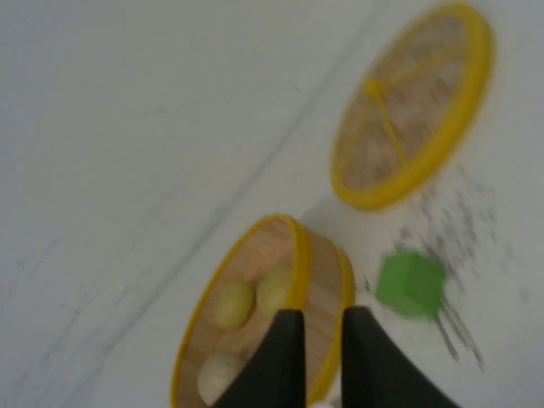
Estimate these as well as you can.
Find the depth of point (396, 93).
Approximately 49.0 cm.
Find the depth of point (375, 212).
Approximately 49.5 cm.
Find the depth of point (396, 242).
Approximately 44.2 cm.
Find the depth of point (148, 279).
Approximately 101.8 cm.
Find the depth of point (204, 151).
Approximately 87.0 cm.
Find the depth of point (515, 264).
Approximately 31.9 cm.
